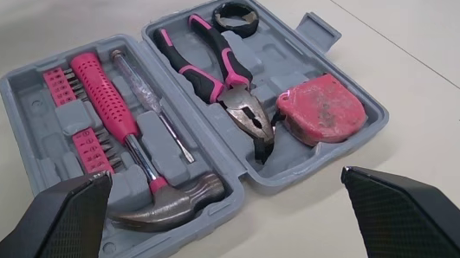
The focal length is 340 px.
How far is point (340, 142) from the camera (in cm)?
24.6
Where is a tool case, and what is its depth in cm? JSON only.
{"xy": [283, 56], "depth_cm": 30.3}
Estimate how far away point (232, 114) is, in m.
0.265
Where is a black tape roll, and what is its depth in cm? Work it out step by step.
Pixel: (231, 9)
Opposite edges: (213, 12), (258, 25)
Apparent size = √((258 - 213)² + (25 - 12)²) = 47 px
Real size ≈ 4.6 cm
Distance from the camera = focal length · real size / apparent size = 340 · 4.6 / 47 = 33.3 cm
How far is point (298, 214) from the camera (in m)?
0.233
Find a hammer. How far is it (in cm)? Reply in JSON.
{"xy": [176, 207], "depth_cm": 21.6}
